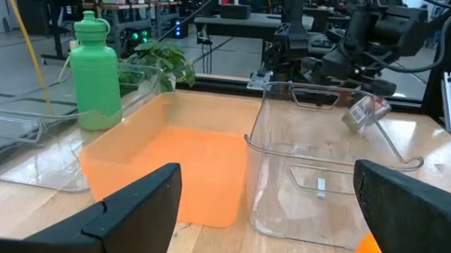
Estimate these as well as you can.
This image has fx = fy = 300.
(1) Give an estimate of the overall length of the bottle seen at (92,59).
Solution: Approx. 197 millimetres.
